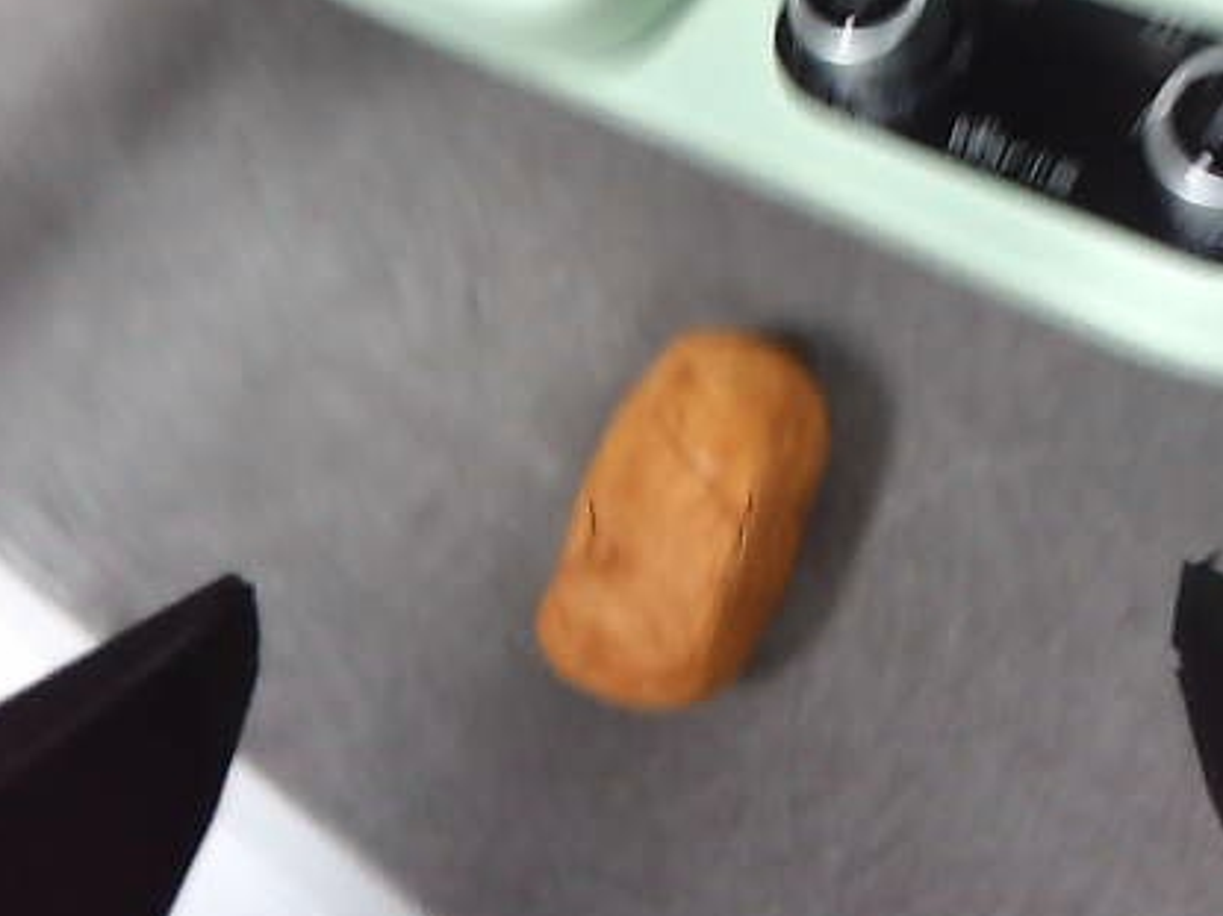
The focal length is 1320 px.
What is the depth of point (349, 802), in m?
0.356
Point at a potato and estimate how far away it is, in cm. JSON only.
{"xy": [694, 505], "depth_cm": 30.0}
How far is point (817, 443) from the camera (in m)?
0.320
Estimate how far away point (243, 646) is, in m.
0.122
